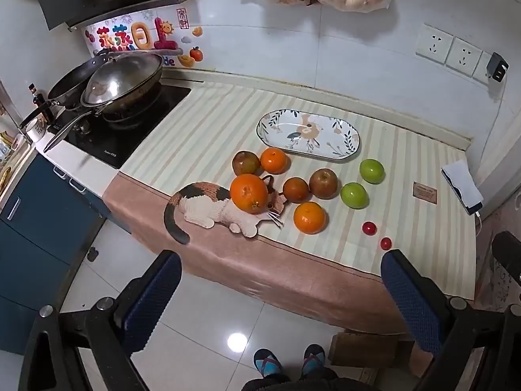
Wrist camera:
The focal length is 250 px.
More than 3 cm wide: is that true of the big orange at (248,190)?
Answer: yes
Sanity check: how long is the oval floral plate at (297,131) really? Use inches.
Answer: 11.1 in
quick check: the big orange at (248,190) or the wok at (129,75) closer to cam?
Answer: the big orange
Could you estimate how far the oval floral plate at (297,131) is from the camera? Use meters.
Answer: 0.671 m
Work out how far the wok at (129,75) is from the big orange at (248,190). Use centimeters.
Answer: 55.4 cm
